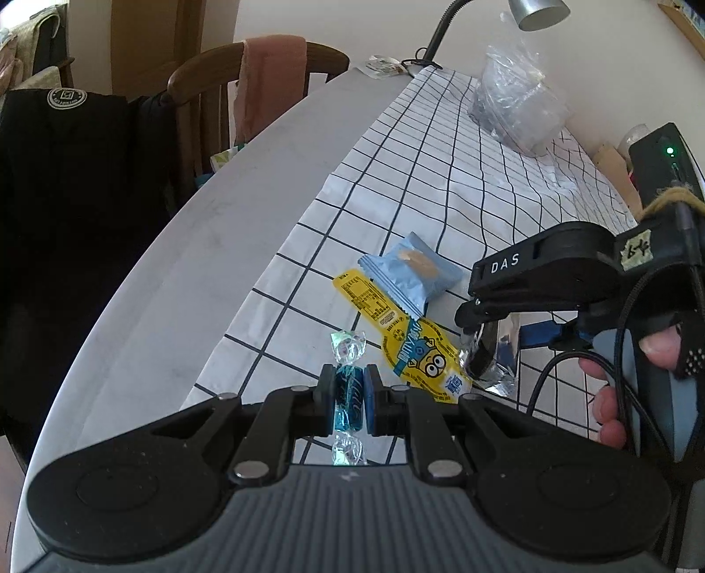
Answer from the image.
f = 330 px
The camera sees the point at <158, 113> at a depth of 413 millimeters.
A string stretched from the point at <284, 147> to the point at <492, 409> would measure 338 millimeters.
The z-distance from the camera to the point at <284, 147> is 335 millimeters.
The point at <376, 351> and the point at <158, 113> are 509 millimeters apart.
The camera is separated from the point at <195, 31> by 1558 millimeters.
